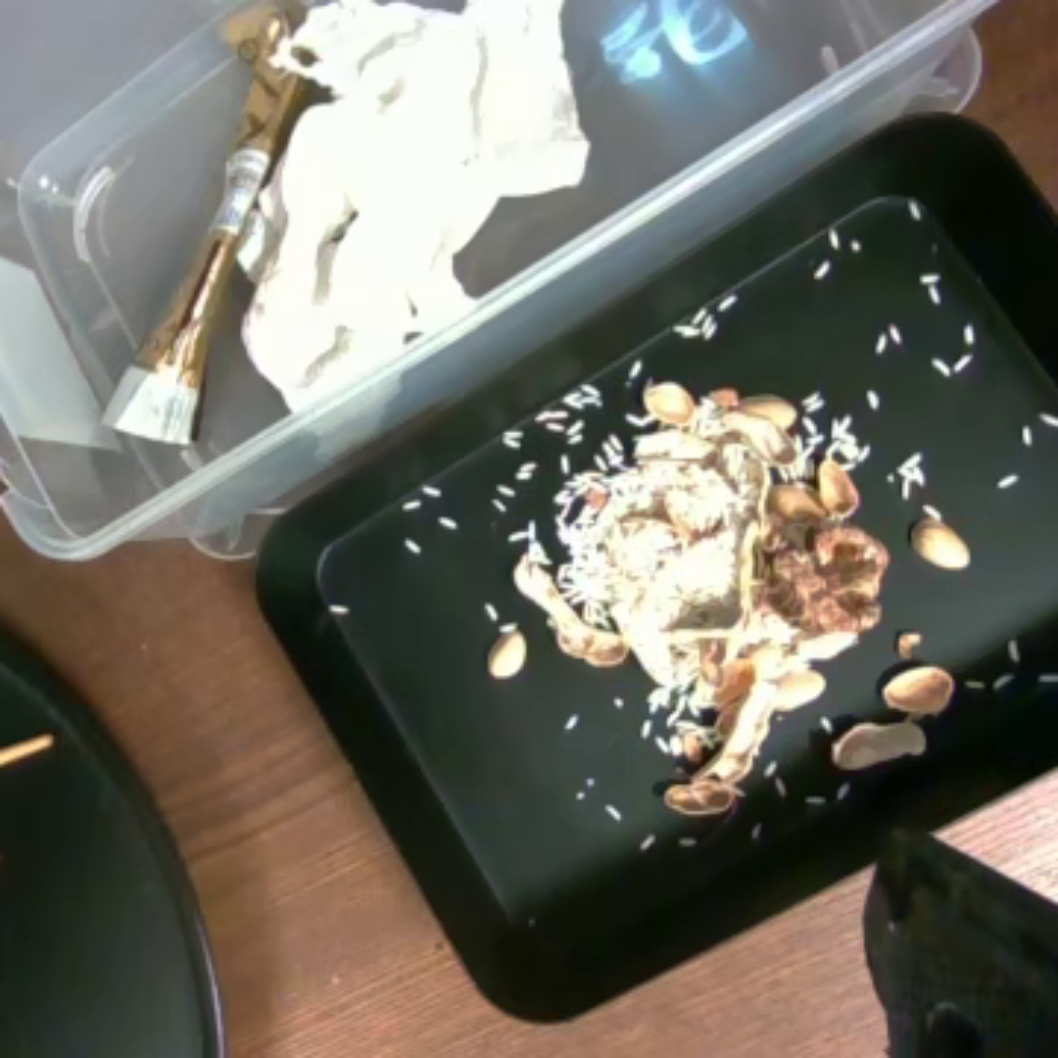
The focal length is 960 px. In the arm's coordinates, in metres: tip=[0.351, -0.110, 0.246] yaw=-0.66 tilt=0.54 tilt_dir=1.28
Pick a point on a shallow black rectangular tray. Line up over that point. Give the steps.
Shallow black rectangular tray: pixel (512, 768)
Going straight down, the gripper lands at: (560, 677)
Error right in the picture ≈ -0.017 m
Error up in the picture ≈ -0.033 m
Picture right, in the arm's axes = (cos(yaw), sin(yaw)) = (cos(-0.66), sin(-0.66)) = (0.790, -0.613)
Picture up, in the arm's axes = (-sin(yaw), cos(yaw)) = (0.613, 0.790)
Move = error right × picture right + error up × picture up = -0.017 × (0.790, -0.613) + (-0.033) × (0.613, 0.790) = (-0.034, -0.016) m
New position = tip + move = (0.351, -0.110) + (-0.034, -0.016) = (0.317, -0.126) m
Distance to move = √((-0.034)² + (-0.016)²) = 0.038 m
Already lined up (within 0.02 m)? 0.038 ≥ 0.02, so no
